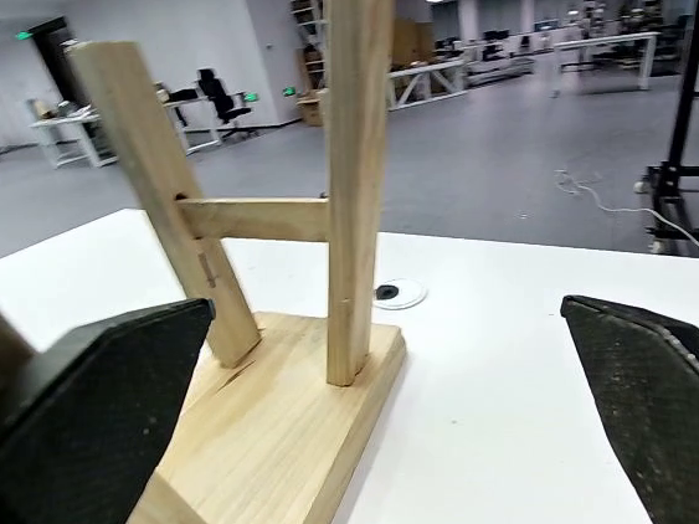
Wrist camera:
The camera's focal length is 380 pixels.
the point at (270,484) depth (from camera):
7.9 inches
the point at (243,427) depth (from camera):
9.4 inches
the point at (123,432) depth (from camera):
2.6 inches
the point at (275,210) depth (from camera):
9.1 inches
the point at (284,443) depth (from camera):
8.7 inches
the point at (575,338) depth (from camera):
3.4 inches
